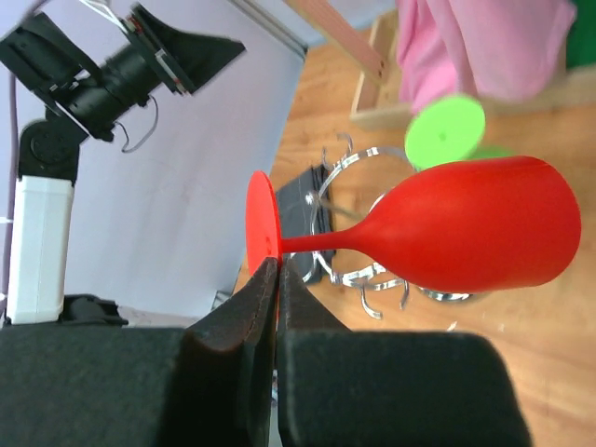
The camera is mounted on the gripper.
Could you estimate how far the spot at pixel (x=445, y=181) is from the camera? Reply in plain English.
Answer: From where the picture was taken, the spot at pixel (x=445, y=181) is about 19.4 cm away.
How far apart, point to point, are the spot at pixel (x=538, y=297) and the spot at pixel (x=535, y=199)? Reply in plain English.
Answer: distance from the spot at pixel (x=538, y=297) to the spot at pixel (x=535, y=199) is roughly 33.9 cm
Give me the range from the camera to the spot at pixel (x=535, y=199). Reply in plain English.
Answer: From the lens, the spot at pixel (x=535, y=199) is about 18.1 cm away.
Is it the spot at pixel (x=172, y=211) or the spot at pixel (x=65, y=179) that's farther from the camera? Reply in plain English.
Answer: For the spot at pixel (x=172, y=211) versus the spot at pixel (x=65, y=179), the deeper object is the spot at pixel (x=172, y=211).
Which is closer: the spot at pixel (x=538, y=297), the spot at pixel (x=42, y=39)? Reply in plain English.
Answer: Comparing the spot at pixel (x=538, y=297) with the spot at pixel (x=42, y=39), the nearer to the camera is the spot at pixel (x=42, y=39).
